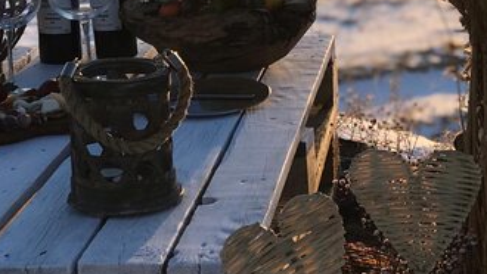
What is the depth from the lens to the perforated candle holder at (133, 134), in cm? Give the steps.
Edge pixels: (125, 57), (125, 217)
Real span across the line of sight ≈ 33.9 cm
Apparent span = 217 - 57 = 160 px
Focal length ≈ 1110 px
Distance = focal length · real span / apparent span = 1110 · 33.9 / 160 = 235.2 cm
